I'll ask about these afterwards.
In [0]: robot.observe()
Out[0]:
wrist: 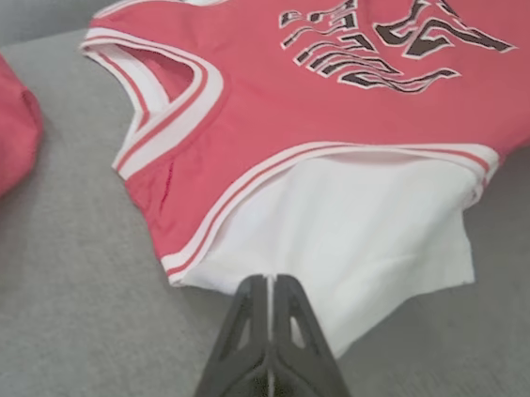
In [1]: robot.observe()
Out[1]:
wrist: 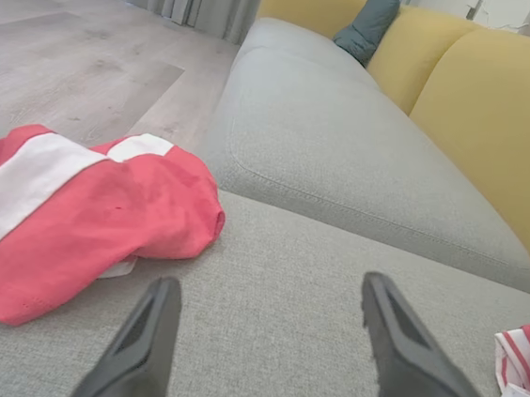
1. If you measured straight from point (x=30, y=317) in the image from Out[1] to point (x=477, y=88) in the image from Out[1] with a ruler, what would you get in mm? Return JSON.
{"answer_mm": 1281}
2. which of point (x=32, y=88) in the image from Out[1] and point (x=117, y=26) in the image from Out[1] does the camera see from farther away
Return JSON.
{"answer": "point (x=117, y=26) in the image from Out[1]"}
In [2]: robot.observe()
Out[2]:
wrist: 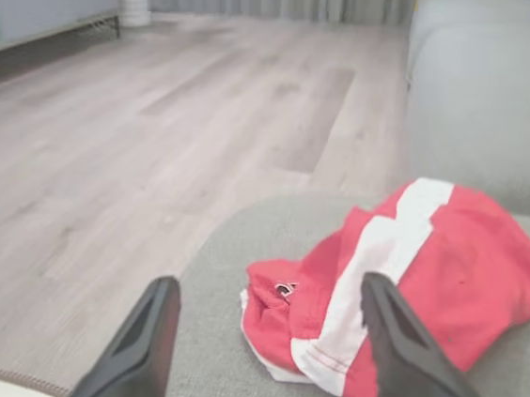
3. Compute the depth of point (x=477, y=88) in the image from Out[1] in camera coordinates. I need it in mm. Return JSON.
{"answer_mm": 1251}
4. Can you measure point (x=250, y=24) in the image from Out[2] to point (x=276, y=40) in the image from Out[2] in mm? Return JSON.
{"answer_mm": 628}
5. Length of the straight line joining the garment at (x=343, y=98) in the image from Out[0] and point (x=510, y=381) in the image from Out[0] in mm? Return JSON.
{"answer_mm": 171}
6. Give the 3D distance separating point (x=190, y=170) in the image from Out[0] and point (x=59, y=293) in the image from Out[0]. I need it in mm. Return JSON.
{"answer_mm": 85}
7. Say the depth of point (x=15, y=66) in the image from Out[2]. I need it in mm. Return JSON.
{"answer_mm": 2366}
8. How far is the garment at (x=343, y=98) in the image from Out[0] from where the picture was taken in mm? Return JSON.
{"answer_mm": 271}
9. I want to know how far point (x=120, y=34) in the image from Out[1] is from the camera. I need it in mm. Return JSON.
{"answer_mm": 2588}
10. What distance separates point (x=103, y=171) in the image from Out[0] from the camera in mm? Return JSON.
{"answer_mm": 252}
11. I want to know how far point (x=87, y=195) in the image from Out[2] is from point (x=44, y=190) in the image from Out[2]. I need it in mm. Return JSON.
{"answer_mm": 127}
